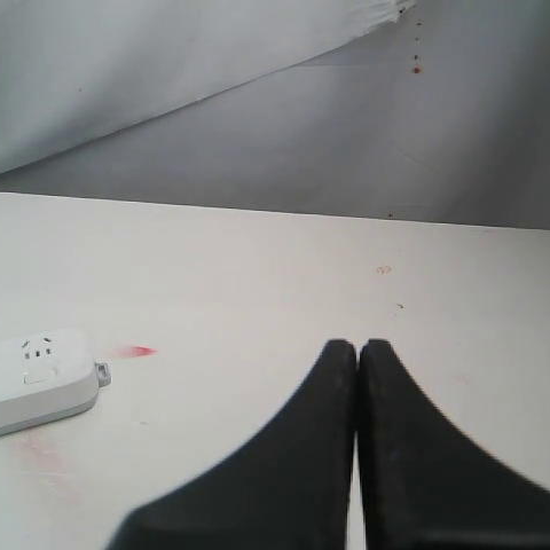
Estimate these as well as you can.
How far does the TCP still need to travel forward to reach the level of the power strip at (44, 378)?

0.208 metres

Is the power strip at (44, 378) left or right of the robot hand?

left

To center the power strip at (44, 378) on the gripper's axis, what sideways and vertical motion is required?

left by 0.191 metres; down by 0.126 metres

